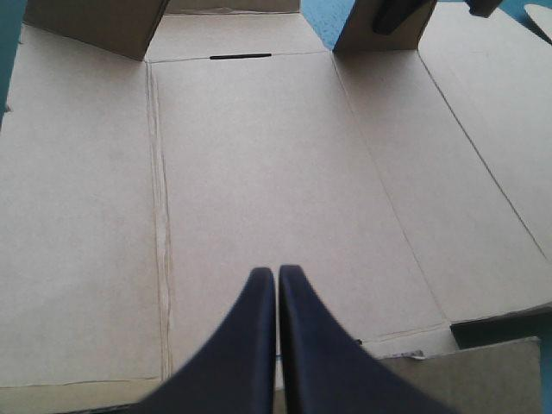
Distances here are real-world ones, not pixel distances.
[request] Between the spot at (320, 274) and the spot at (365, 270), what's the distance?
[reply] 0.033 m
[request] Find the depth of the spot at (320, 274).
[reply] 0.296 m
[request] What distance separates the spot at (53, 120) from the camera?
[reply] 0.357 m
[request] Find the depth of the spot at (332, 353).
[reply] 0.075 m
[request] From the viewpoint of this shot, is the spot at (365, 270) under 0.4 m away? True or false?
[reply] true
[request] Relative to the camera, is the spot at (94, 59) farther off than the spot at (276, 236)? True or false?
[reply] true
